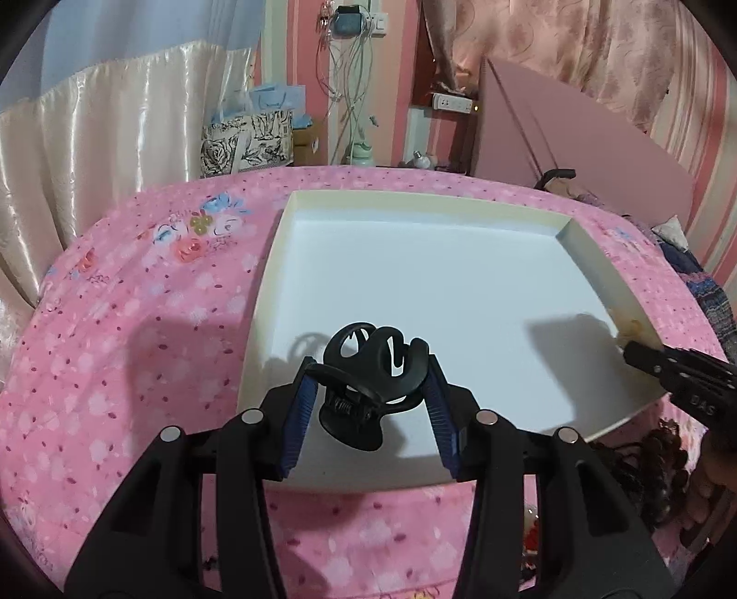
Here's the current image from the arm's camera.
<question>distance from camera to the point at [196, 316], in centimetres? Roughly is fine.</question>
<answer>18 cm</answer>
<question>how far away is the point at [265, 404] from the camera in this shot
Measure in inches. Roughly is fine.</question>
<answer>3 in</answer>
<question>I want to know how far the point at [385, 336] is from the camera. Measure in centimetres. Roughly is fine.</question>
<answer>12 cm</answer>
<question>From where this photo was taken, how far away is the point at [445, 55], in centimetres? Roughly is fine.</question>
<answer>68 cm</answer>
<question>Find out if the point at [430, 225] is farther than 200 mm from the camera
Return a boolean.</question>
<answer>true</answer>
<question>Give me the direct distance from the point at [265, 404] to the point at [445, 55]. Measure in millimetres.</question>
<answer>1066 mm</answer>
